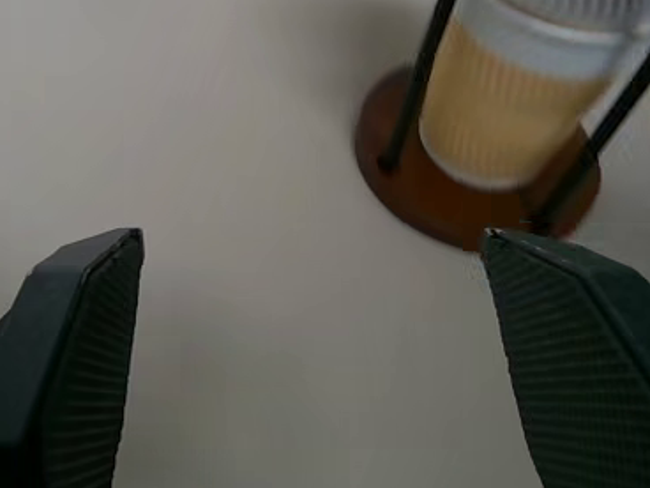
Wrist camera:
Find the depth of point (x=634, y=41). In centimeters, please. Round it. 23 centimeters.
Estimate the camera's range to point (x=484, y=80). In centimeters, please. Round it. 25 centimeters.
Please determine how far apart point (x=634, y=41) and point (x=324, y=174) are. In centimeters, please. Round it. 13 centimeters.
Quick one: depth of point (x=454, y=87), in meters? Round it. 0.26 meters.
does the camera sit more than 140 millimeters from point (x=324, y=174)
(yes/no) Yes.
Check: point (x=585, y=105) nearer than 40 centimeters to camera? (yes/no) Yes.
